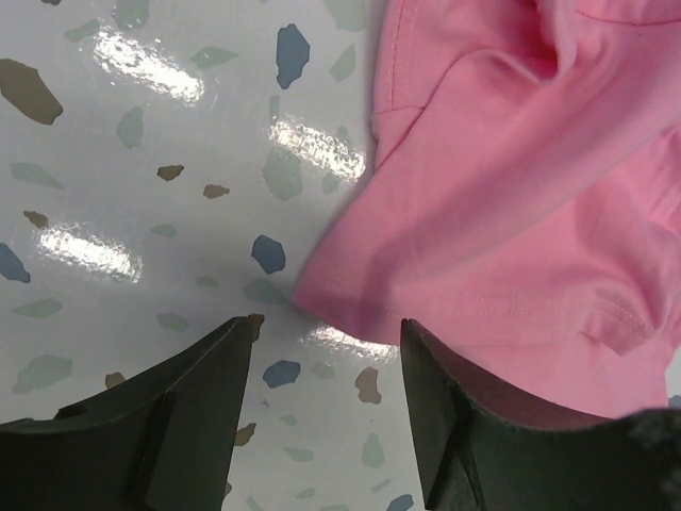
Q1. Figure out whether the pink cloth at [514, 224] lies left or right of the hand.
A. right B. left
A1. A.

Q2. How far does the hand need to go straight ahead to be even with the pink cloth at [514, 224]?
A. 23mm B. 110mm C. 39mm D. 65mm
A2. C.

